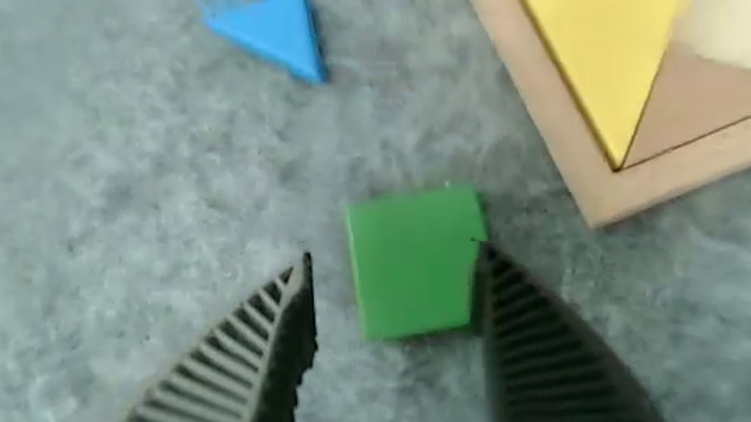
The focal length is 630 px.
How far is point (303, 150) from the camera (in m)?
0.189
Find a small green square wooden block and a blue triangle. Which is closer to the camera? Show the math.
Small green square wooden block: at (414, 243), depth ≈ 16.2 cm
Blue triangle: at (273, 27), depth ≈ 19.3 cm
Compare the depths: 16.2 < 19.3
Closer: small green square wooden block
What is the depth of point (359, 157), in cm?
18.4
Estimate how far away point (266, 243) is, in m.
0.183
